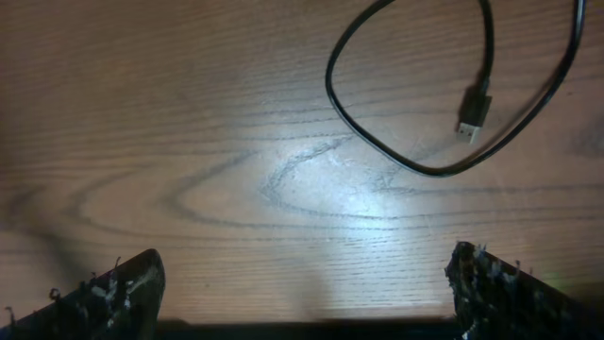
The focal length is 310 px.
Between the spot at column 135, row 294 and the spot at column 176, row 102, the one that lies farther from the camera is the spot at column 176, row 102.
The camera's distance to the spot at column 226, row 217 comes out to 28.4cm.
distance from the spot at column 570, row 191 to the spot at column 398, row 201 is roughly 12.5cm
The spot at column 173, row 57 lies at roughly 23.0cm from the camera.
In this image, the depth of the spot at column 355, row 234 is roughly 27.2cm.
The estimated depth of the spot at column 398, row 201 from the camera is 25.2cm.
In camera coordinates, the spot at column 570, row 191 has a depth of 22.8cm.
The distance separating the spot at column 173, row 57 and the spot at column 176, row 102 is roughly 3.5cm.
